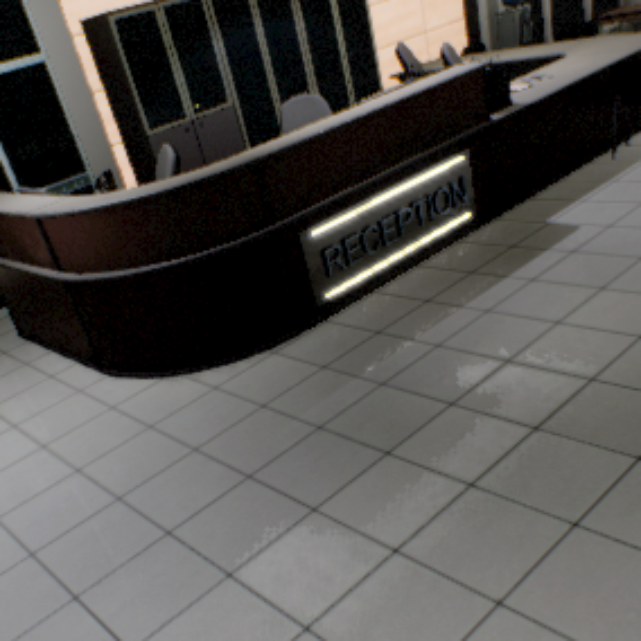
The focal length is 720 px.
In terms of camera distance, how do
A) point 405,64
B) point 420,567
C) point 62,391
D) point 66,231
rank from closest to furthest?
point 420,567 → point 66,231 → point 62,391 → point 405,64

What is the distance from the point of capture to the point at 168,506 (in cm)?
348

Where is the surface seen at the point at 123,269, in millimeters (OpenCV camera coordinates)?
(-1246, -286, 4616)

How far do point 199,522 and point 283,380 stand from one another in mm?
1338

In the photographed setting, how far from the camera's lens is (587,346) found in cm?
400

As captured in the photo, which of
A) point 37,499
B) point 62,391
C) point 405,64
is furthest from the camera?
point 405,64

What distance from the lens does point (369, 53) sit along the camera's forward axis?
905cm

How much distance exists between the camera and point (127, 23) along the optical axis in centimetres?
702

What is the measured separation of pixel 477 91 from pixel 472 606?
4.43 meters

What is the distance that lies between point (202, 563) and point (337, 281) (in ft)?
8.54

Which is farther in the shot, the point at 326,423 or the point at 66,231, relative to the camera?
the point at 66,231

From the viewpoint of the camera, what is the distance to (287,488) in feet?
11.1

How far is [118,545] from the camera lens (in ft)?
10.8

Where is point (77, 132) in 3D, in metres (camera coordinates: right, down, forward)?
(-2.37, -1.77, 7.35)

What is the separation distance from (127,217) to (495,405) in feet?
7.98

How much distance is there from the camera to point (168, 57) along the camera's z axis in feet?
24.1

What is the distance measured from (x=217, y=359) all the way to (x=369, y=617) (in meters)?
2.59

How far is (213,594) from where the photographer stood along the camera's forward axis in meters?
2.83

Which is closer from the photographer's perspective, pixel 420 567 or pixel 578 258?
pixel 420 567

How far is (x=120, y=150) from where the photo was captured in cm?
769

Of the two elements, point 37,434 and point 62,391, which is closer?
point 37,434

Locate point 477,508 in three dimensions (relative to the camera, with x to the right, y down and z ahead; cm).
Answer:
(66, 80, 296)

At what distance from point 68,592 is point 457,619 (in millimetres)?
1720
